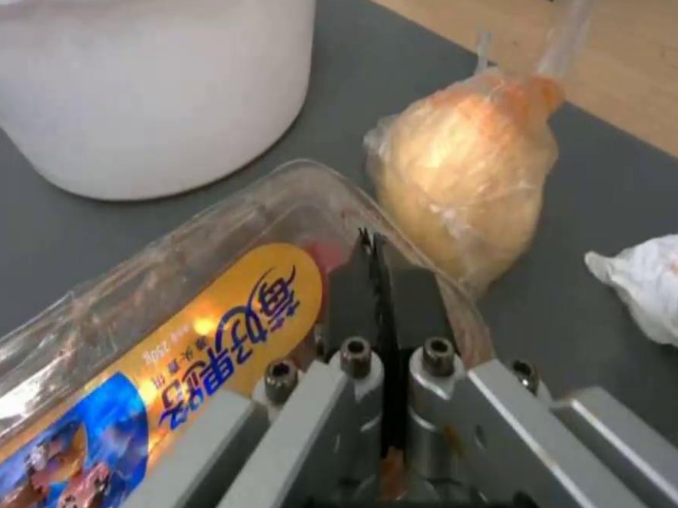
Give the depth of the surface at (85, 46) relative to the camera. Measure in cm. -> About 15.1 centimetres
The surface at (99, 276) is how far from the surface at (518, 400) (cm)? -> About 18.6 centimetres
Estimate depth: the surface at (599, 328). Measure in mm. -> About 164 millimetres
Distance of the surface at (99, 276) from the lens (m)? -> About 0.179 metres
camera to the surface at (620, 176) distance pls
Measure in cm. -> About 21.8 centimetres
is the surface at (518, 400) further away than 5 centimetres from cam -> Yes
